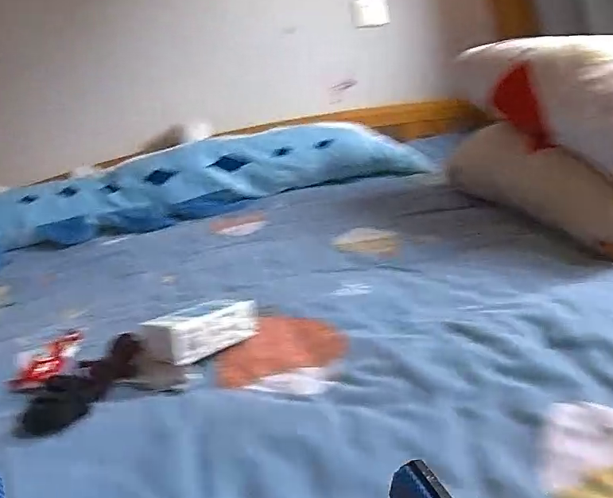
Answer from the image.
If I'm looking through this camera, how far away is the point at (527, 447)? Relative to the camera, the point at (527, 447) sits at a depth of 29.9 cm.
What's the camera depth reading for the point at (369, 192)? The depth of the point at (369, 192) is 113.2 cm.
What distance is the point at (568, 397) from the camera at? The point at (568, 397) is at a depth of 33.6 cm.
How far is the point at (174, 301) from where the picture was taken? Measured from the camera, the point at (174, 301) is 68.2 cm away.
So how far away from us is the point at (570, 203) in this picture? The point at (570, 203) appears at a camera distance of 65.0 cm.
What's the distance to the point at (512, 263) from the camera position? Relative to the camera, the point at (512, 263) sits at a depth of 62.5 cm.
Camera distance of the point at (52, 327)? The camera sees the point at (52, 327) at a depth of 65.8 cm.
